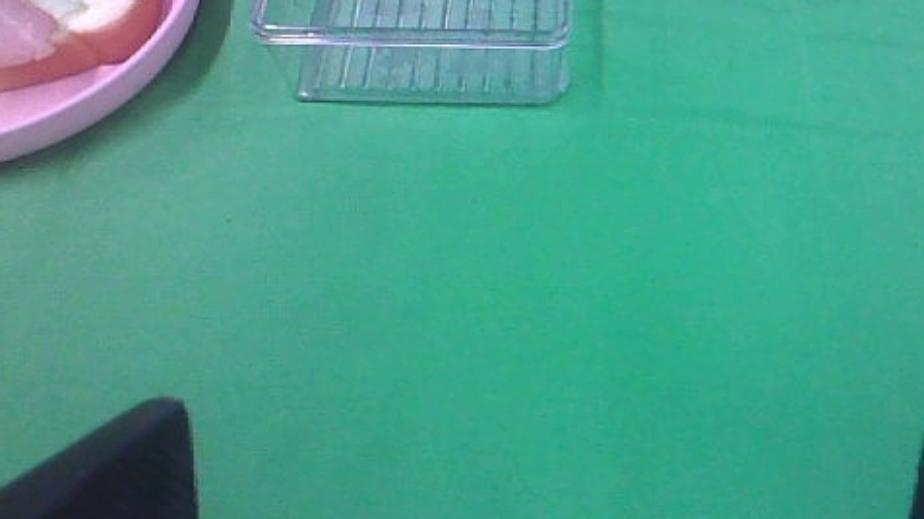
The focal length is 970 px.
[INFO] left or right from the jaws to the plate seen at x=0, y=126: left
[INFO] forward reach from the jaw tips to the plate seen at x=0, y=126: 273 millimeters
